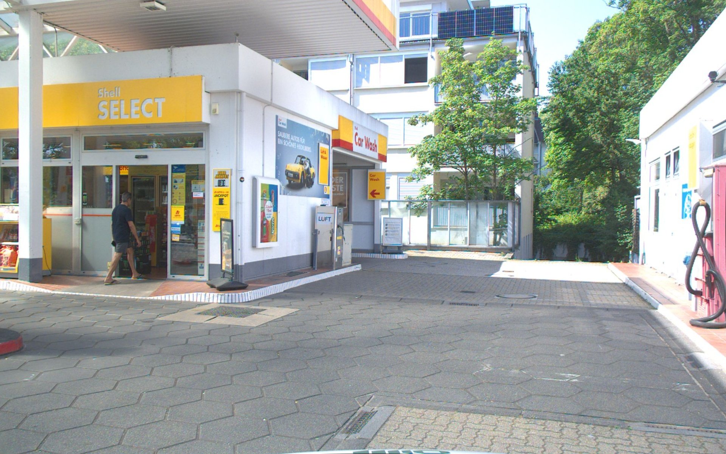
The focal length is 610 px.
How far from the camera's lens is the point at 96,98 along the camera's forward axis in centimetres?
1173

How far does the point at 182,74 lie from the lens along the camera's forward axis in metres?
11.3

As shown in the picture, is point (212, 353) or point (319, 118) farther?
point (319, 118)

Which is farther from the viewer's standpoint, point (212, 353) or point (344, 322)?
point (344, 322)

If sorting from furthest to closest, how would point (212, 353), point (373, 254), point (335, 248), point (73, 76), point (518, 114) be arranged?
point (518, 114), point (373, 254), point (335, 248), point (73, 76), point (212, 353)

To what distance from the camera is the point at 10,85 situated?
12.5 meters

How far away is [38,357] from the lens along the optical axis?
6289 mm

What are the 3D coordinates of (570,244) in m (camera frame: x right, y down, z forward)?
(12.17, 1.21, 36.85)

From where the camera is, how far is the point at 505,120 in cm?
2496

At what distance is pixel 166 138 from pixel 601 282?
10.4 metres

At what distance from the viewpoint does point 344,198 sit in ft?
69.8

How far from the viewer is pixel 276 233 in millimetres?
12697

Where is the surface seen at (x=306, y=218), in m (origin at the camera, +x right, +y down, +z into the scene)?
(-1.48, -0.12, 14.61)

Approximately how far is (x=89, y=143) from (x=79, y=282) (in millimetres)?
3009

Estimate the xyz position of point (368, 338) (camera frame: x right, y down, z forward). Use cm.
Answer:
(-1, 131, 729)

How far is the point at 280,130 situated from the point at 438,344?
744cm

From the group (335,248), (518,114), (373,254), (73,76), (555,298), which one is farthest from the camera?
(518,114)

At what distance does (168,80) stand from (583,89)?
3150cm

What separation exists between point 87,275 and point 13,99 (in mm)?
3695

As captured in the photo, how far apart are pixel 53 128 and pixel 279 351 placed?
8.20 meters

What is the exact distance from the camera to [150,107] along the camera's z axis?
447 inches

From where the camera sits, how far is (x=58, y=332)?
24.5 ft

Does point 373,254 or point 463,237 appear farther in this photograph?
point 463,237
